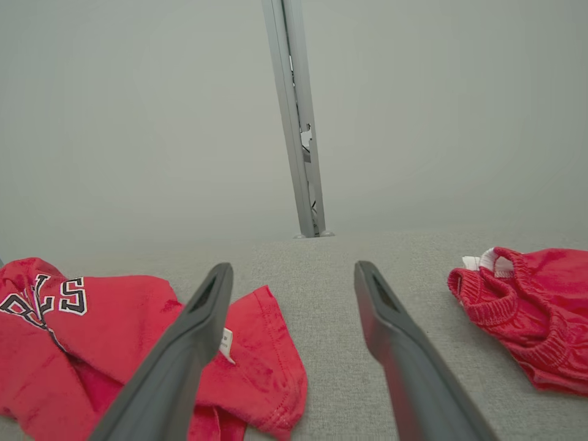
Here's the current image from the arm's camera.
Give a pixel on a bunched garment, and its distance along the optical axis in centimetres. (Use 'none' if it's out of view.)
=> (577, 312), 21cm
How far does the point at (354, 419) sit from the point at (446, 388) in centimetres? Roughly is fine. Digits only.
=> 16
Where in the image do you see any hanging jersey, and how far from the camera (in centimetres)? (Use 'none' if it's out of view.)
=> none
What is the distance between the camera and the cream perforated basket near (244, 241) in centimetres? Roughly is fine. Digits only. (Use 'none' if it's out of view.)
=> none
